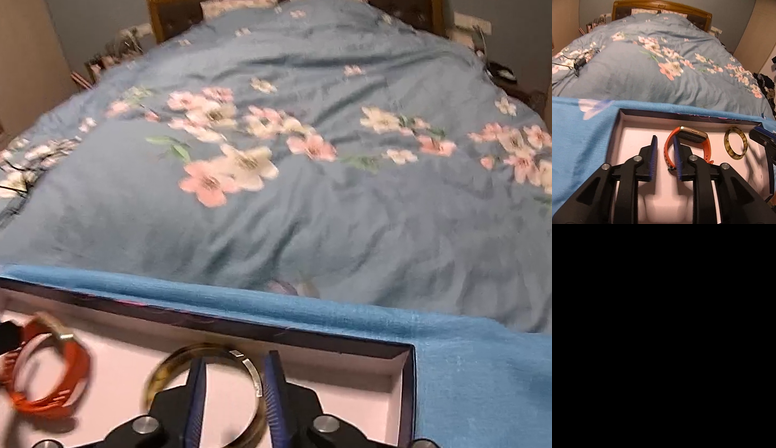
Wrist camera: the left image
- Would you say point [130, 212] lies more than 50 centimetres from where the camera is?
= no
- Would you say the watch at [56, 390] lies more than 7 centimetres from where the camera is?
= yes
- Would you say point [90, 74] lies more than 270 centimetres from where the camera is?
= no
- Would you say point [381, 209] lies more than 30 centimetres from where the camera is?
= yes
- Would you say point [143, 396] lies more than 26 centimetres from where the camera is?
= no
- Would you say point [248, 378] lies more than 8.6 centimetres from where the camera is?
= yes
